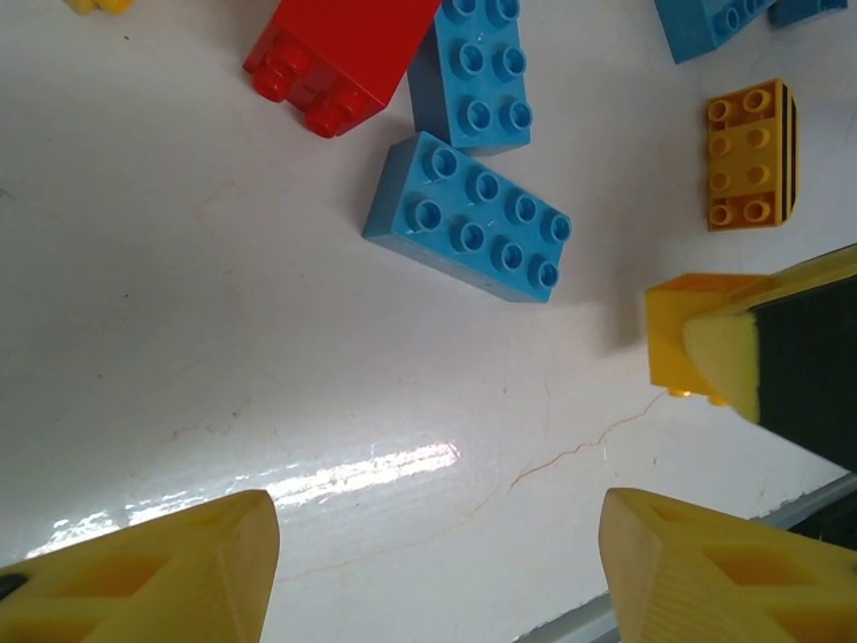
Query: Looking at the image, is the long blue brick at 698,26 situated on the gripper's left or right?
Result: Right.
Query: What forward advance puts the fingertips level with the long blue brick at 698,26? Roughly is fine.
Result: About 7in.
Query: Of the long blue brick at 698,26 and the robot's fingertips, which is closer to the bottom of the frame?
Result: The robot's fingertips.
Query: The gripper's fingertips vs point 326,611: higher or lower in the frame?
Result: Higher.
